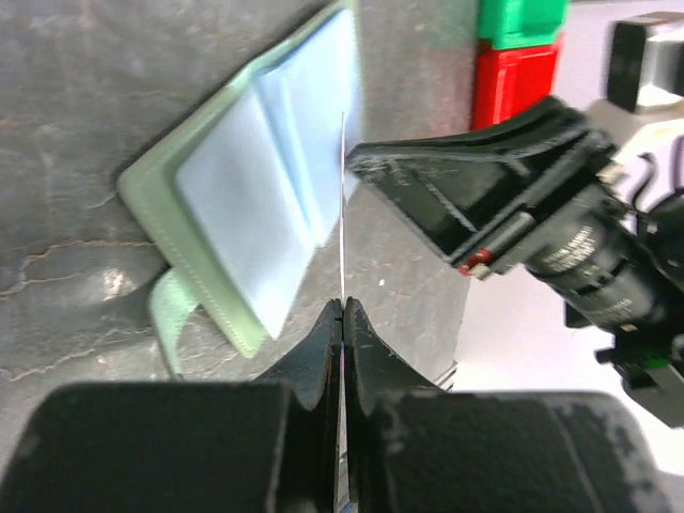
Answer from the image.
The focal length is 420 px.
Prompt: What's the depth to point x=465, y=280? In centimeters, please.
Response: The depth is 72.8cm.

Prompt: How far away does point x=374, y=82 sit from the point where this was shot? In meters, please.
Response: Its depth is about 0.270m.

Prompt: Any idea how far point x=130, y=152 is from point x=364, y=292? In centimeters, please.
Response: Looks like 22.1cm.

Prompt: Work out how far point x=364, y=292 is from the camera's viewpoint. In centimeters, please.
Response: 32.8cm.

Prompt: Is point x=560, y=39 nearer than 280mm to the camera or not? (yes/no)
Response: No

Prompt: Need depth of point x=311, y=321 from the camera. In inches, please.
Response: About 10.2in from the camera.

